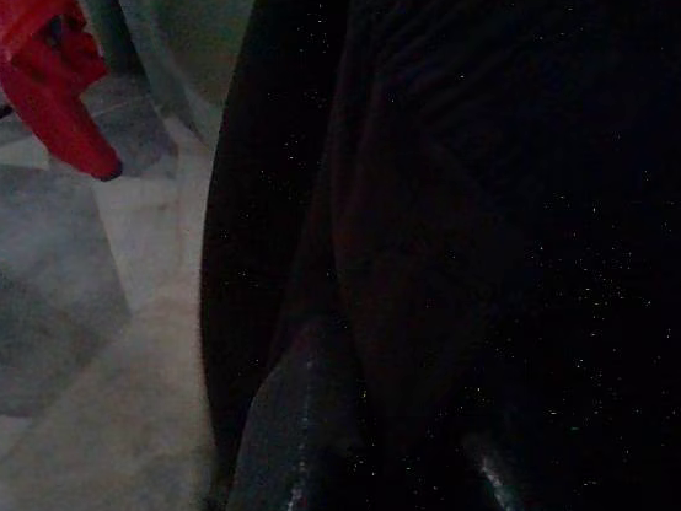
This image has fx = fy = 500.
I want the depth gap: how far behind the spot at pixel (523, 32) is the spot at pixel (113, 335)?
68.6 cm
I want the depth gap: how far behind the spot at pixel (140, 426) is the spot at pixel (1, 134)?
27.9 cm
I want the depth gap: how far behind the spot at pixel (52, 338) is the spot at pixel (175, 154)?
20.4 cm
